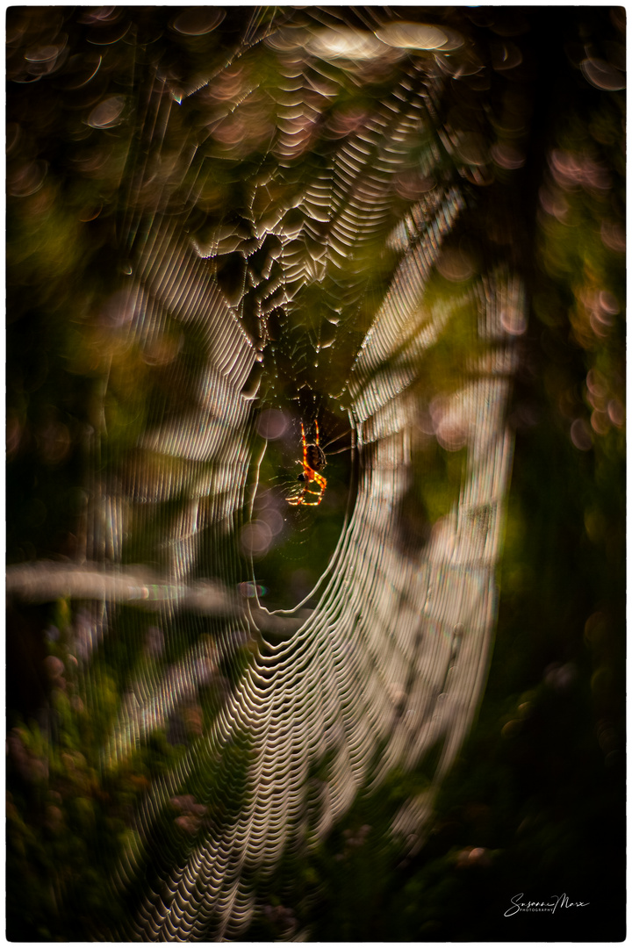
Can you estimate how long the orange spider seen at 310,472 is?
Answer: It measures roughly 2.3 cm.
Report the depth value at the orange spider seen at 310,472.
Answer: It's roughly 14.3 cm from the lens.
